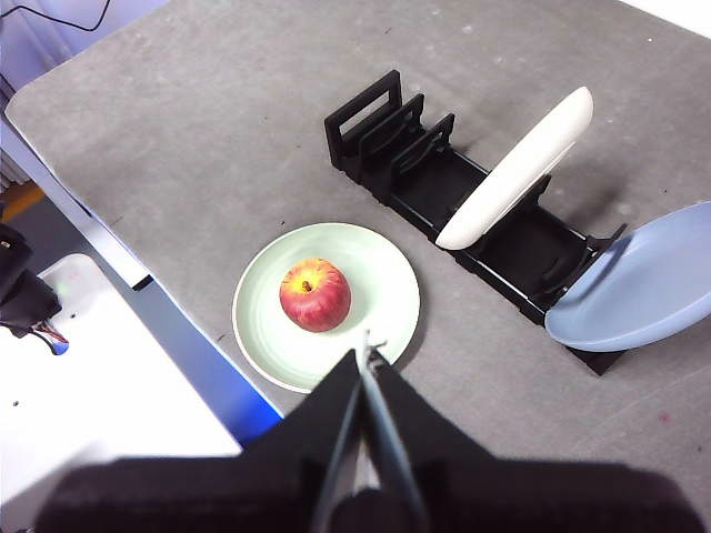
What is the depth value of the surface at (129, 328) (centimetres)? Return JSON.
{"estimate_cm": 55.3}

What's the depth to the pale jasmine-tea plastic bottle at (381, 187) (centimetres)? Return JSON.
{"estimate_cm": null}

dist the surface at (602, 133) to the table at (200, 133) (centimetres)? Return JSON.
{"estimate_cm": 53.8}

